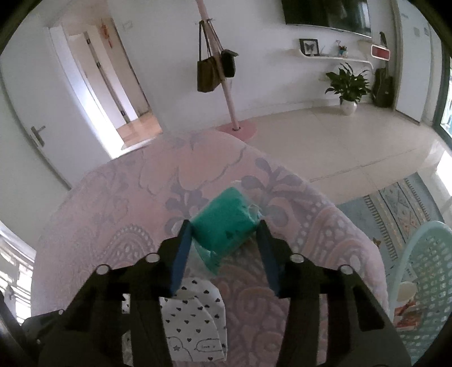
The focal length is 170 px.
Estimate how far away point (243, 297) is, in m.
0.10
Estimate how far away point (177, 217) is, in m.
0.16
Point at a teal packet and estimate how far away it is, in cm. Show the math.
Position in the image: (229, 218)
Opposite edges: (198, 253), (246, 198)
Size in pixels = sqrt((246 - 198)^2 + (253 - 198)^2) = 73 px
True size ≈ 5.3 cm
Depth = focal length * true size / size in pixels = 170 * 5.3 / 73 = 12.3 cm
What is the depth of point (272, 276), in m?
0.07
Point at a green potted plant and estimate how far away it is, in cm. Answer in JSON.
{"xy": [350, 87], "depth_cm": 109.4}
